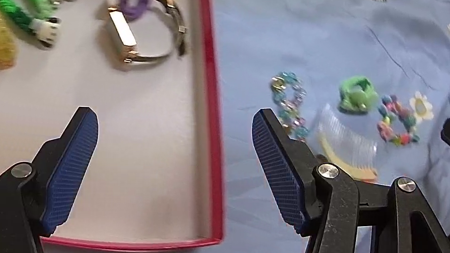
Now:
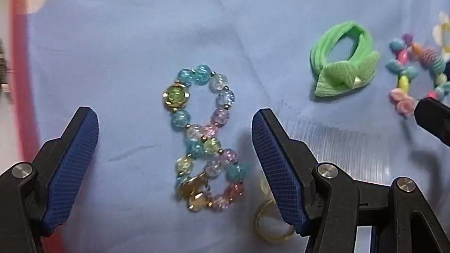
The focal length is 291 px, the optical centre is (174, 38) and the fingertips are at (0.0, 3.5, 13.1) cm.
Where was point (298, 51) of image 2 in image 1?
[335, 82]
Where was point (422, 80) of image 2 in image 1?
[398, 125]
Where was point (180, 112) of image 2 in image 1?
[280, 92]
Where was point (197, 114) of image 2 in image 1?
[287, 96]
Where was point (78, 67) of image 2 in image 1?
[227, 52]
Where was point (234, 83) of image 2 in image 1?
[304, 87]
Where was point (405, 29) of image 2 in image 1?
[392, 92]
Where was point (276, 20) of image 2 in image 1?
[326, 63]
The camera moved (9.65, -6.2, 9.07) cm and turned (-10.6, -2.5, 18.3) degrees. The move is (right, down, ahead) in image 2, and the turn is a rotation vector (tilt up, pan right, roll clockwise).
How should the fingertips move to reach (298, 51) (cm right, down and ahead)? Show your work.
In image 1: (335, 82)
Lens distortion: significant, but it mostly cancels in the depth
Corrected for the turn = (335, 82) rotated by (10.6, 2.5, -18.3) degrees = (350, -27)
Parallax in y = -27 - 51 = -78 px
Pixels from centre = -27 - 38 = -65 px
Depth = (focal length * move down - pixels from centre * move ahead) / parallax = (291 * (-6.2) - (-65) * 9.07) / (-78) = (-1804.2 - (-589.55)) / (-78) = -1214.65 / (-78) = 15.6 cm
Right of the camera: about 7.0 cm
Down from the camera: about 0.7 cm
From the fingertips = (right, down, depth) - fingertips = (7.0, 0.7, 15.6) - (0.0, 3.5, 13.1) = (7.0, -2.8, 2.5) cm
Between the fingers? no
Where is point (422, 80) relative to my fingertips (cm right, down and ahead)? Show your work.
In image 1: (398, 125)
Lens distortion: too large to triangulate
Estimated depth: about 14.5 cm
Right of the camera: about 17.2 cm
Down from the camera: about 2.9 cm
From the fingertips = (right, down, depth) - fingertips = (17.2, 2.9, 14.5) - (0.0, 3.5, 13.1) = (17.2, -0.6, 1.4) cm
Between the fingers? no
